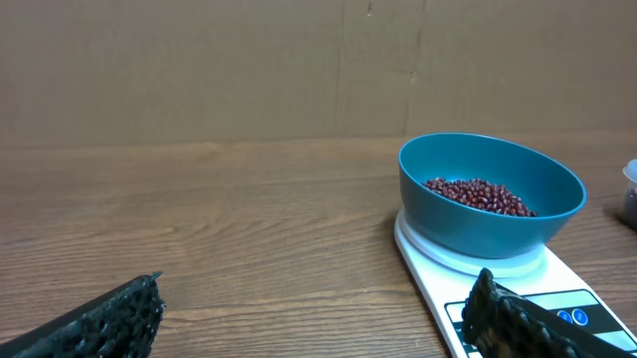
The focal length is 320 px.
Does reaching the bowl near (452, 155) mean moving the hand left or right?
Right.

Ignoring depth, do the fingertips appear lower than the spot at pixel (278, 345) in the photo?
No.

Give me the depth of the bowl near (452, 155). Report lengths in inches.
Approx. 15.4 inches.

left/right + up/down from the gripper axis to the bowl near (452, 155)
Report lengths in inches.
6.3 inches right and 2.9 inches down.

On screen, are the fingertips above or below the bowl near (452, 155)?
Below.

